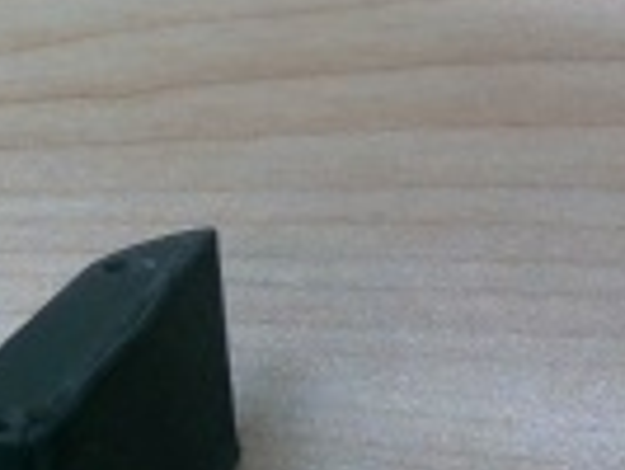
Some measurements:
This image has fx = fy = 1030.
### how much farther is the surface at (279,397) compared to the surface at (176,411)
0.028 m

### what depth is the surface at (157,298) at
0.079 m

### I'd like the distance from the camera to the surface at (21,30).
0.140 m

